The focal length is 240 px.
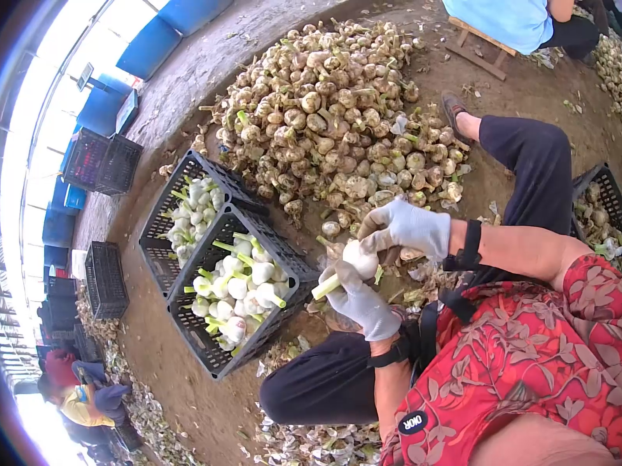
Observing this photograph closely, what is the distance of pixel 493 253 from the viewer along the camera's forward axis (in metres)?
0.241

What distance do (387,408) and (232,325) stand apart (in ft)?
1.352

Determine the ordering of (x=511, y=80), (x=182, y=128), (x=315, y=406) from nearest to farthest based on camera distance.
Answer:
(x=315, y=406) → (x=511, y=80) → (x=182, y=128)

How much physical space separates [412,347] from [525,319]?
202mm

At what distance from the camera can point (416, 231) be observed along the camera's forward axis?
282mm

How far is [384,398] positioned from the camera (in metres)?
0.298

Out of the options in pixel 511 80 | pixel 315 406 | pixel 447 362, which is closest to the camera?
pixel 447 362

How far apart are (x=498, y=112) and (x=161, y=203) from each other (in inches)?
47.65

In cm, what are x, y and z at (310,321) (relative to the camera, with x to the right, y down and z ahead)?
(-0.5, 27.5, 70.8)

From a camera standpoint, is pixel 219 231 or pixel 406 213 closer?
pixel 406 213

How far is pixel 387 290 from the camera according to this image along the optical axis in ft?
2.127

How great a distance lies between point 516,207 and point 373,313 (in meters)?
0.310

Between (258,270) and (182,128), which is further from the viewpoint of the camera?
(182,128)

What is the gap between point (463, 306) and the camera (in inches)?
13.01

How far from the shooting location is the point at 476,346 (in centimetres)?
21.8

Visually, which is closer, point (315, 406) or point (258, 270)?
point (315, 406)

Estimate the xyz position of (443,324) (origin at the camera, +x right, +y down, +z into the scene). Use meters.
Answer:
(0.215, 0.155, 0.331)

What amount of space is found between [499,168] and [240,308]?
0.868m

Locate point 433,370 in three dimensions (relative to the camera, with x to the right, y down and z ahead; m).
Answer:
(0.154, 0.184, 0.245)

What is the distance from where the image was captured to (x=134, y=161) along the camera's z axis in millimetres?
945

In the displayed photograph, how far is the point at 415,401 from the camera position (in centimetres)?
22.2

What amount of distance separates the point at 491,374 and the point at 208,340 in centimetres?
73.5

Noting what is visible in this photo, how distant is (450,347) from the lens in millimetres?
259
